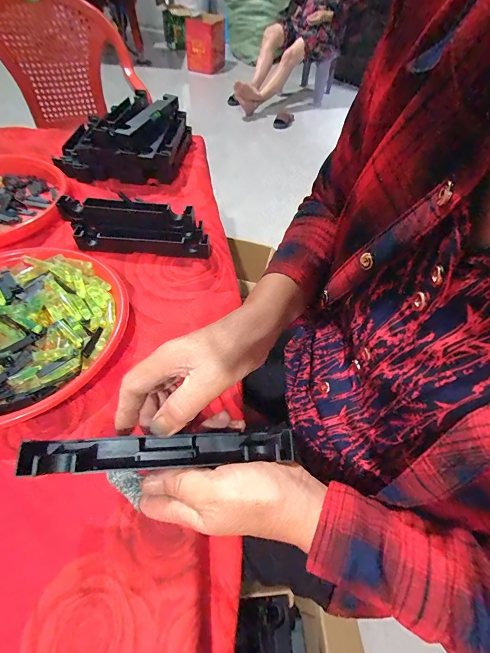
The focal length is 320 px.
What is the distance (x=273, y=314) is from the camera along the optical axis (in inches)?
10.23

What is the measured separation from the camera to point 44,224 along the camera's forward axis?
19.66 inches

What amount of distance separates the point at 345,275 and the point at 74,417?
0.301m

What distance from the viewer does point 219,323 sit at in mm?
255

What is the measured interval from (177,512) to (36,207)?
54.2 centimetres

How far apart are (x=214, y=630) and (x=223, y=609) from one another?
1.6cm

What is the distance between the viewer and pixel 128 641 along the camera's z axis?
9.43 inches

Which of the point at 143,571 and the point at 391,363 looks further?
the point at 143,571

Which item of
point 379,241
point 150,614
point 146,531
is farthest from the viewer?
point 146,531

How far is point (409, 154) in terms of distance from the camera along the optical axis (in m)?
0.188

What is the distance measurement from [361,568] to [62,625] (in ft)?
0.740

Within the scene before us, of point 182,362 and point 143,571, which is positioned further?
point 143,571

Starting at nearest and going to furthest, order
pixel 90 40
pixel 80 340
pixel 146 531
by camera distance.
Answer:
pixel 146 531 → pixel 80 340 → pixel 90 40

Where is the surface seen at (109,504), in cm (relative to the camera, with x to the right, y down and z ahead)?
(-12.1, 15.9, 28.7)

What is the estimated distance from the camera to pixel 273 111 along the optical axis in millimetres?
2394

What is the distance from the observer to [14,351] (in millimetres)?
360

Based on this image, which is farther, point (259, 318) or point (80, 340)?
point (80, 340)

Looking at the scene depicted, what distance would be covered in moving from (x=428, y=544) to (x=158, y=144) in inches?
27.30

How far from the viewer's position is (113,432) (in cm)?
33.0

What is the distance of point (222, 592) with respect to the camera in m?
0.298

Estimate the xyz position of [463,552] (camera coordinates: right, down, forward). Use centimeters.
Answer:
(14.2, 14.6, 20.9)

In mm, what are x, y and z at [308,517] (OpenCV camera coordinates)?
(43, 130, 218)

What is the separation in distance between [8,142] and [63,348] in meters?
0.577
